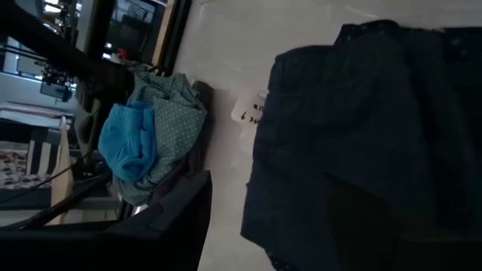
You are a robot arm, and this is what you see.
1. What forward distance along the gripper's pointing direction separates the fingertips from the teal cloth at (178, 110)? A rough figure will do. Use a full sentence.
Along the tool axis, the teal cloth at (178, 110) sits beyond the tool tip by 294 millimeters.
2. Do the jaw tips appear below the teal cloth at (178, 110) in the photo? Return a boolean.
True.
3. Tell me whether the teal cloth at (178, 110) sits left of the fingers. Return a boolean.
True
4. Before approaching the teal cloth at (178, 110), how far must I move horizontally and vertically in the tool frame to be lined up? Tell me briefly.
You'd move 116 millimeters left and 44 millimeters down.
